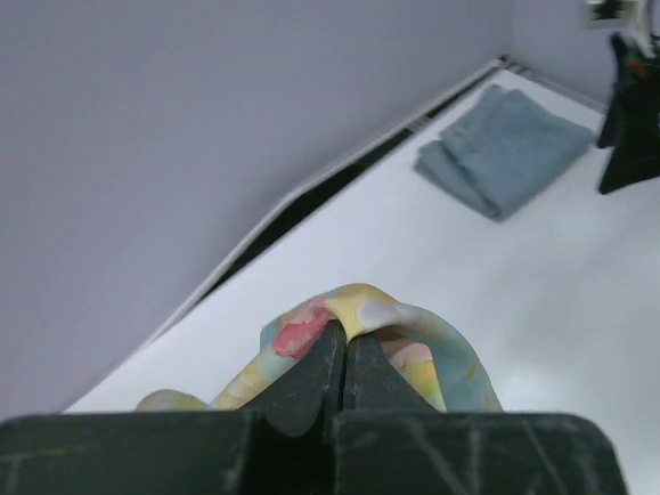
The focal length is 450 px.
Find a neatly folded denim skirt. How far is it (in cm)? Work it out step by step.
Position in the image: (507, 148)
Edge pixels: (451, 195), (547, 111)
Span in the image = √((547 − 451)² + (195 − 111)²) = 128 px
True span ≈ 22.9 cm
Depth = focal length × true span / span in the image = 450 × 22.9 / 128 = 80.5 cm
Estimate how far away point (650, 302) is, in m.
0.62
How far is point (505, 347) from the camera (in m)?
0.61
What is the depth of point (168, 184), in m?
0.58
